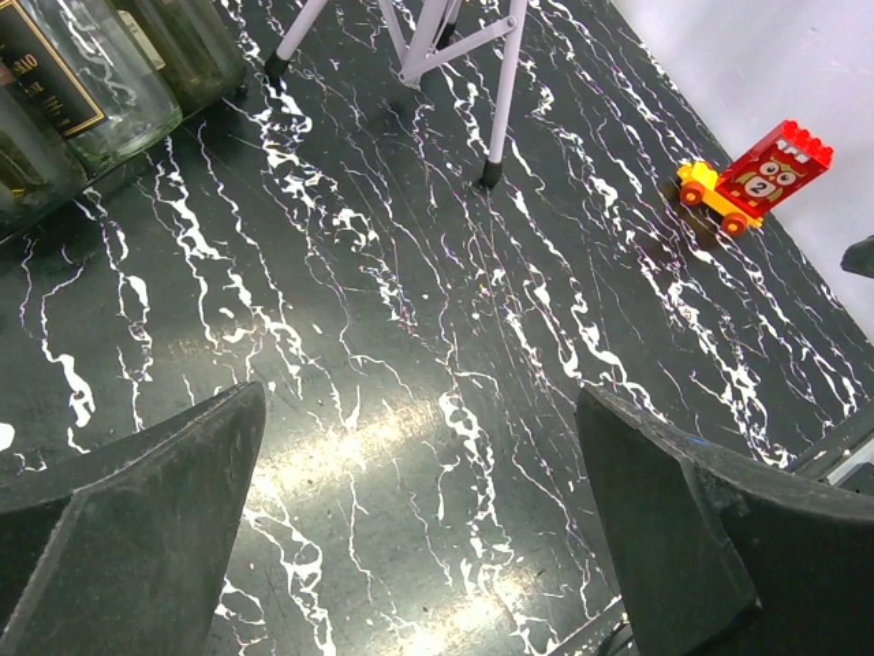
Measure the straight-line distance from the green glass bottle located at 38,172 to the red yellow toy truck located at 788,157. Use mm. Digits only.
690
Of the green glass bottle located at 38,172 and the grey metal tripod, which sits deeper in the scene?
grey metal tripod
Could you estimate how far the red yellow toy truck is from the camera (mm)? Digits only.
573
